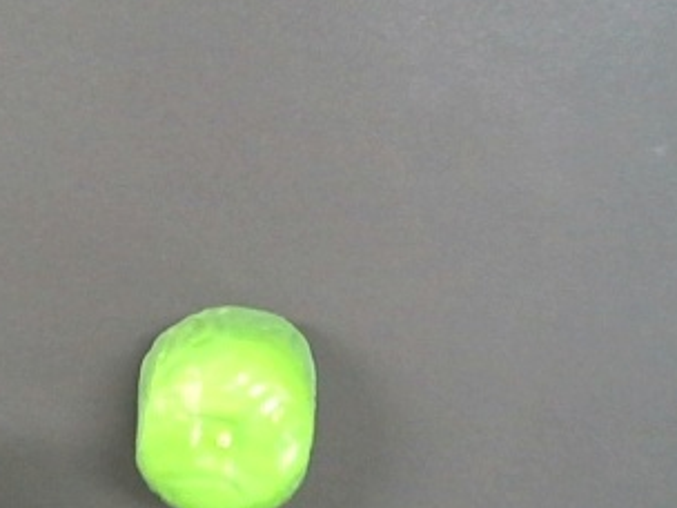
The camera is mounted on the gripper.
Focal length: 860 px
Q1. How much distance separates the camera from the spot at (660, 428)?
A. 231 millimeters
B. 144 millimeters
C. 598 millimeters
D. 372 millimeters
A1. D. 372 millimeters

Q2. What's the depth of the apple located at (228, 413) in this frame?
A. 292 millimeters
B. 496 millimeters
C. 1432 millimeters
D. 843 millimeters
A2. A. 292 millimeters

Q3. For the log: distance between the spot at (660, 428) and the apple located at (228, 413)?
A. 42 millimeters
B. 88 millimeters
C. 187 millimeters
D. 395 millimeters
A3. C. 187 millimeters

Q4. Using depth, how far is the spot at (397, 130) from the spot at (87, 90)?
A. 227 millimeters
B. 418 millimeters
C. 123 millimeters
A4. C. 123 millimeters

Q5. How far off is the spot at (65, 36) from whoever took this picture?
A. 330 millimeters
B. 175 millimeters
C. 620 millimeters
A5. A. 330 millimeters

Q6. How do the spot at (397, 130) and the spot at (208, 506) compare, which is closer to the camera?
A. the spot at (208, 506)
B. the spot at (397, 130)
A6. A. the spot at (208, 506)

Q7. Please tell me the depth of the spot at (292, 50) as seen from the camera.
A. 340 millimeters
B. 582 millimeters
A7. A. 340 millimeters

